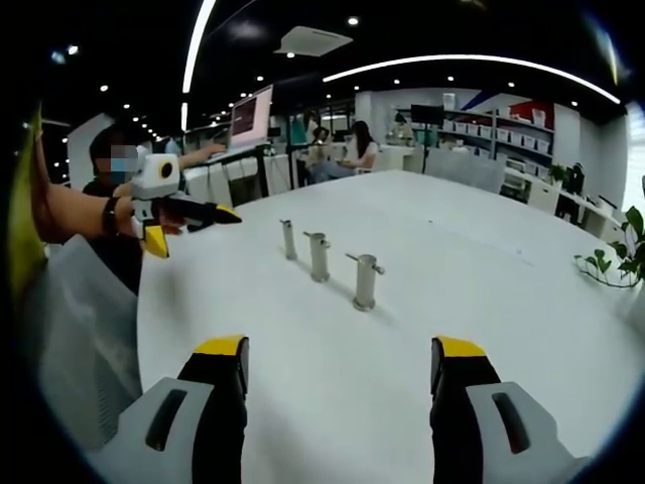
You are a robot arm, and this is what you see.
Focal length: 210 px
Operator: What's the distance to point <434, 89> from the camera position?
A) 373.3 centimeters
B) 783.6 centimeters
Robot: A
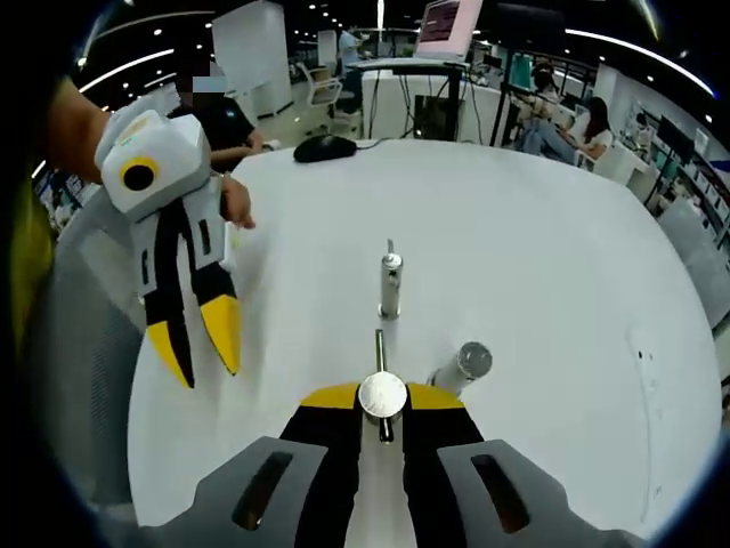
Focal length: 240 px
Operator: What's the distance to point <497, 228> from the camera position?
A) 6.6 centimeters
B) 26.2 centimeters
C) 13.2 centimeters
Robot: B
